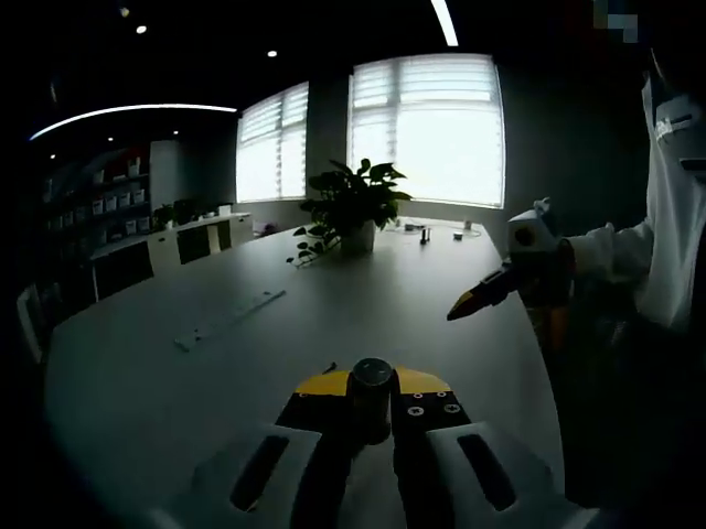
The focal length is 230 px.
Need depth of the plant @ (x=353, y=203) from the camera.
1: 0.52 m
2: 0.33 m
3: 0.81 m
3
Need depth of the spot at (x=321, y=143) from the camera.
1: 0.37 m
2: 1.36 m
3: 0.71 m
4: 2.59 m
4
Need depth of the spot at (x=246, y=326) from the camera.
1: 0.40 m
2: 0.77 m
1
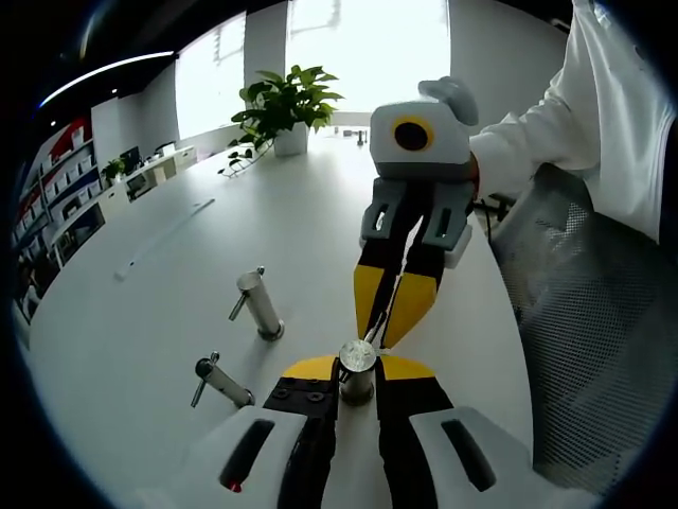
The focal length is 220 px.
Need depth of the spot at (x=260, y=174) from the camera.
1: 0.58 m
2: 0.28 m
1
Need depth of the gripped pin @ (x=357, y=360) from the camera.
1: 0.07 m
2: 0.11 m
2
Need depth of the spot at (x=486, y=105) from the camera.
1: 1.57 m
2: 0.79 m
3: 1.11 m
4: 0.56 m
1
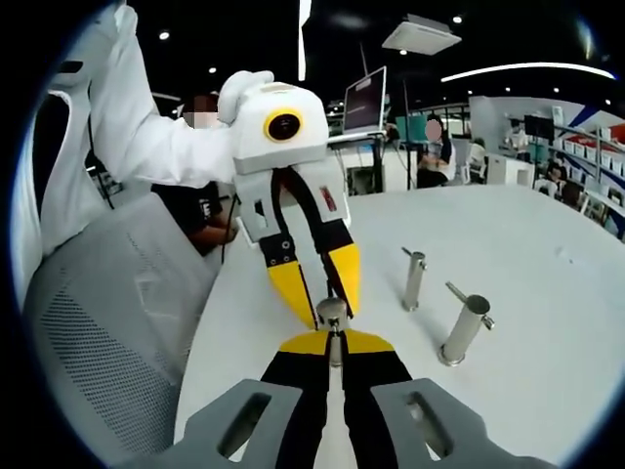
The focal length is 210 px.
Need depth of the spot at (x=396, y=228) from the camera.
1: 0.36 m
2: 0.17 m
1
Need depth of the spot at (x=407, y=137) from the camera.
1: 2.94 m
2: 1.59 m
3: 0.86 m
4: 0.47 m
2
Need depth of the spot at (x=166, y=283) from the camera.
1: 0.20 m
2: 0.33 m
1
